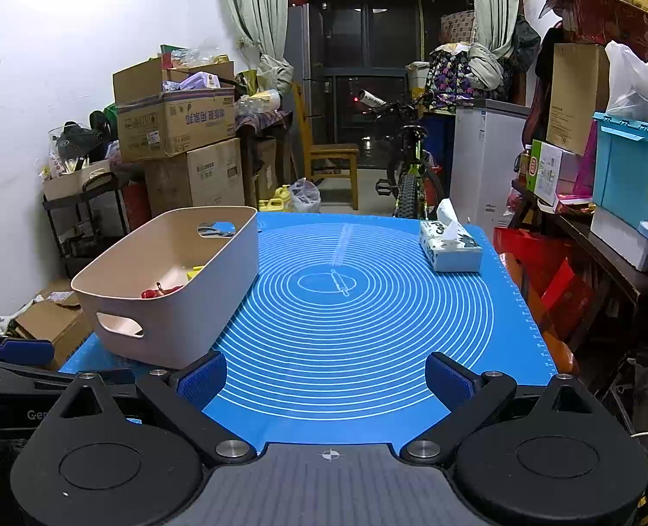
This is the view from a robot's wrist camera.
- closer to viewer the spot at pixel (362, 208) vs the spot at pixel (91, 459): the spot at pixel (91, 459)
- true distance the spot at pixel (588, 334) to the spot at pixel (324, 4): 354 centimeters
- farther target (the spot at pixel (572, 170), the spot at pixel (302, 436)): the spot at pixel (572, 170)
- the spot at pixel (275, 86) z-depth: 183 centimeters
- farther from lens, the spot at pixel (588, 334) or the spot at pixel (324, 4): the spot at pixel (324, 4)
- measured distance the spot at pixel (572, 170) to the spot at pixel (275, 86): 173 centimeters
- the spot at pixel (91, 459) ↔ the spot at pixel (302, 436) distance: 28 centimeters
